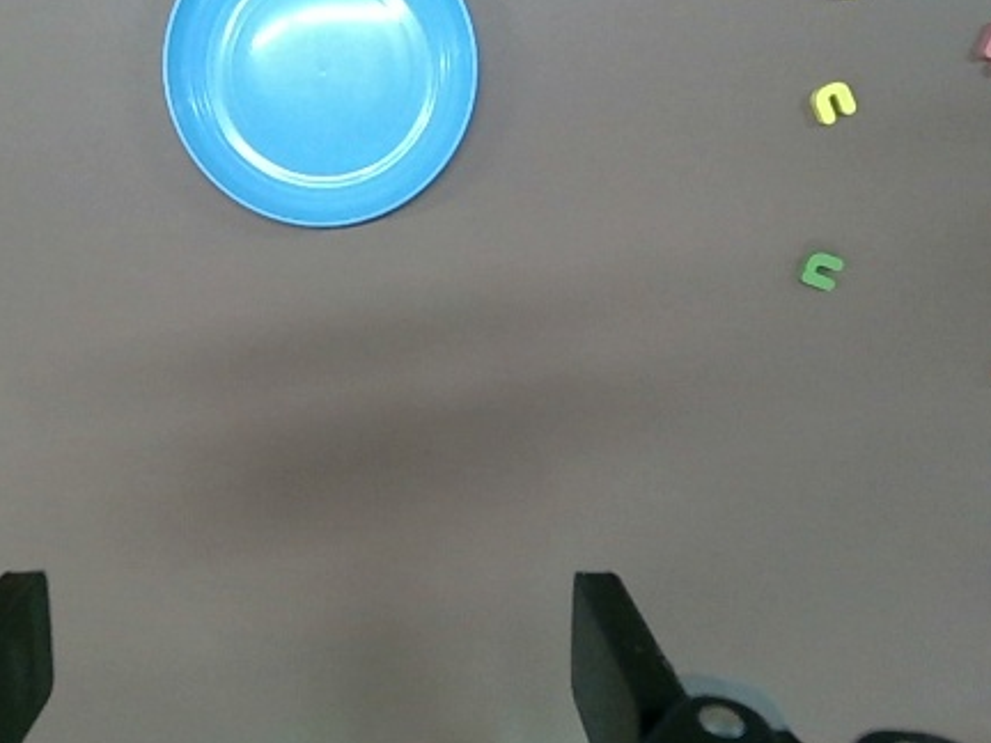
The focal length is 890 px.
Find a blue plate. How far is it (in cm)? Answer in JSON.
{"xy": [320, 44], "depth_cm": 57.2}
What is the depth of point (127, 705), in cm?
65.9
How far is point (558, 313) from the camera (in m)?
0.607
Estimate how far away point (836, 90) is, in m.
0.578
